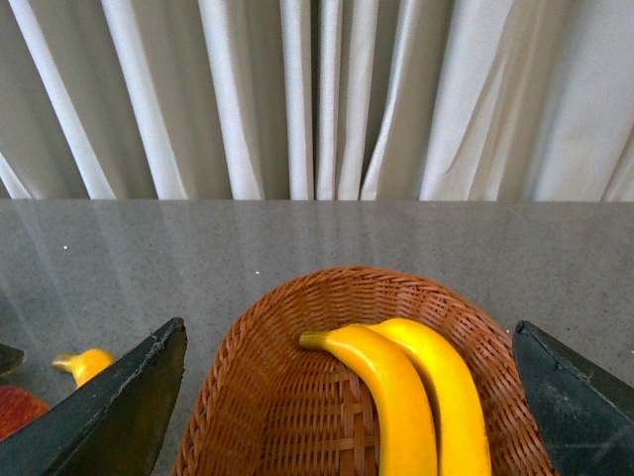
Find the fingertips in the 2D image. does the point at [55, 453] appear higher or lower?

lower

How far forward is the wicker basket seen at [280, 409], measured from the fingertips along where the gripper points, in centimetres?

about 13.6 cm

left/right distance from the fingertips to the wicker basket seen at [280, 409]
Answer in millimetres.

38 mm left

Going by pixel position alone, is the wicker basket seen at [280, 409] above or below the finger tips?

below

